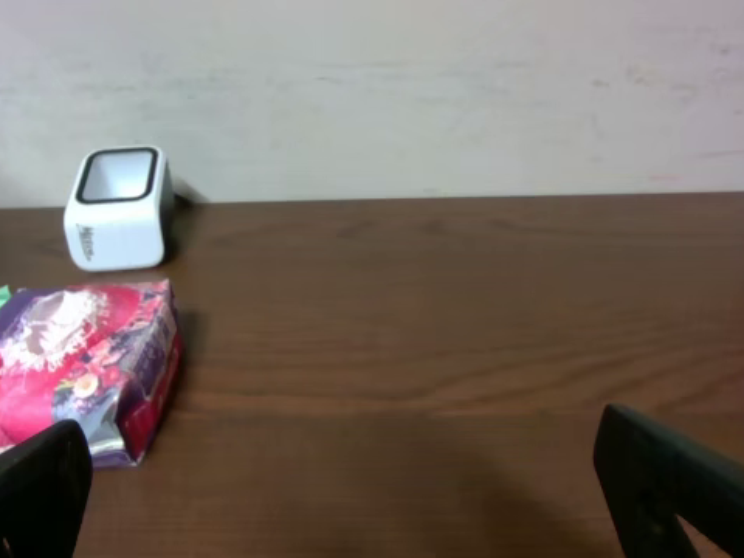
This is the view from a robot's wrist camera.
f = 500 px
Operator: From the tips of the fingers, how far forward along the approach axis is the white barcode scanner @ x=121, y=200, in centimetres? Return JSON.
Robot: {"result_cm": 38.1}
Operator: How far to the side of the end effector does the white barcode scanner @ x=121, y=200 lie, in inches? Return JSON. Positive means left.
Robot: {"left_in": 7.8}
